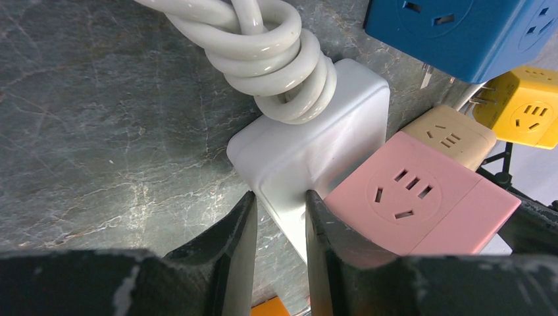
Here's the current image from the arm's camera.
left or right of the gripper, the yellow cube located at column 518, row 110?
Right
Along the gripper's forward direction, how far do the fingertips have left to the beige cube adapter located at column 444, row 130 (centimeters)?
8.2cm
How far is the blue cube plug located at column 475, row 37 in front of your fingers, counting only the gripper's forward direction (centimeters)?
1.5cm
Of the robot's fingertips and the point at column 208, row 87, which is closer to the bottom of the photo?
The robot's fingertips
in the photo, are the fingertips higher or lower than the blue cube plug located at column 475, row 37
Lower
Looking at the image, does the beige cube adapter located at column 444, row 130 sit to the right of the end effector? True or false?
True
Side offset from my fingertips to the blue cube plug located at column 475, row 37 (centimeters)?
7.0cm right
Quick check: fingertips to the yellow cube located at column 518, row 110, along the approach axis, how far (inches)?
4.5in
